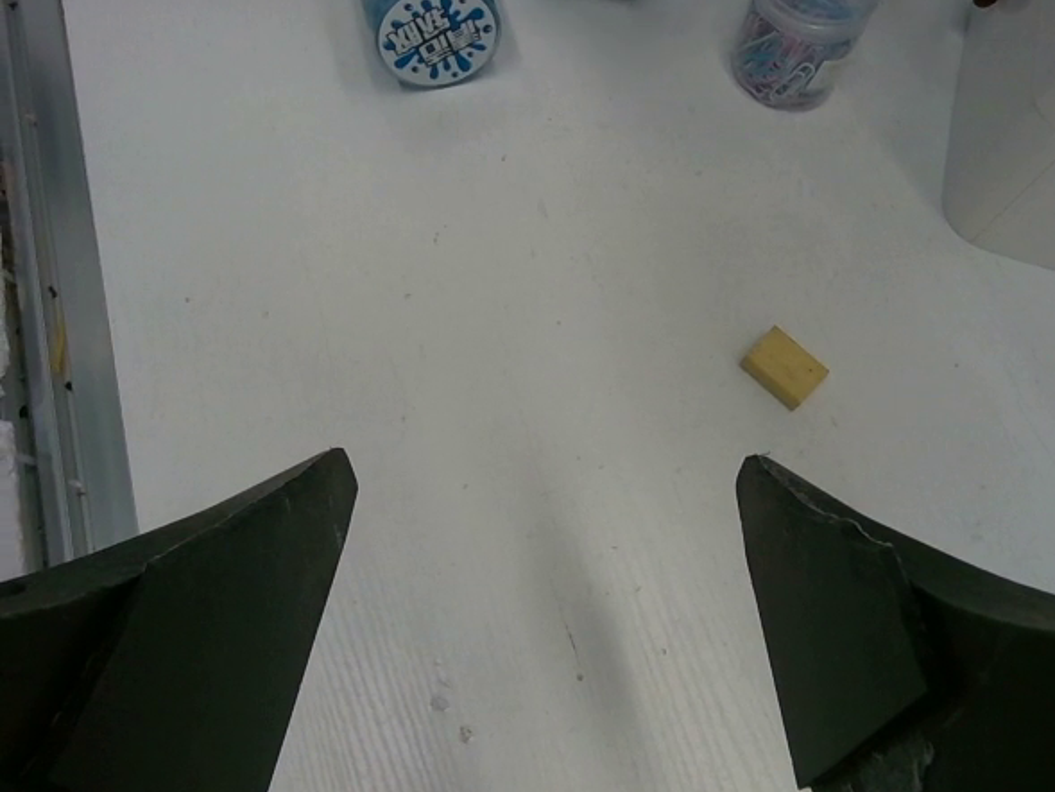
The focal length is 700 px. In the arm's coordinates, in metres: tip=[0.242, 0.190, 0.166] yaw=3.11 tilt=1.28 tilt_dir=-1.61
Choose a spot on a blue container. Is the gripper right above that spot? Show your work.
Blue container: pixel (427, 2)
Where the gripper would land: (538, 573)
Error right in the image ≈ -0.060 m
Error up in the image ≈ 0.248 m
Image right, in the arm's axes = (cos(yaw), sin(yaw)) = (cos(3.11), sin(3.11)) = (-1.000, 0.032)
Image up, in the arm's axes = (-sin(yaw), cos(yaw)) = (-0.032, -1.000)
Move = error right × image right + error up × image up = -0.060 × (-1.000, 0.032) + 0.248 × (-0.032, -1.000) = (0.052, -0.250) m
Target = tip + move = (0.242, 0.190) + (0.052, -0.250) = (0.294, -0.060) m
Distance to move = √(0.052² + (-0.250)²) = 0.255 m
Lined up (within 0.02 m)? 0.255 ≥ 0.02, so no
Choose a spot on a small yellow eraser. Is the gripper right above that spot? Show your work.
Small yellow eraser: pixel (781, 366)
Where the gripper would land: (538, 573)
Error right in the image ≈ 0.104 m
Error up in the image ≈ 0.089 m
Image right, in the arm's axes = (cos(yaw), sin(yaw)) = (cos(3.11), sin(3.11)) = (-1.000, 0.032)
Image up, in the arm's axes = (-sin(yaw), cos(yaw)) = (-0.032, -1.000)
Move = error right × image right + error up × image up = 0.104 × (-1.000, 0.032) + 0.089 × (-0.032, -1.000) = (-0.107, -0.086) m
Target = tip + move = (0.242, 0.190) + (-0.107, -0.086) = (0.135, 0.104) m
Distance to move = √((-0.107)² + (-0.086)²) = 0.137 m
Lined up (within 0.02 m)? 0.137 ≥ 0.02, so no
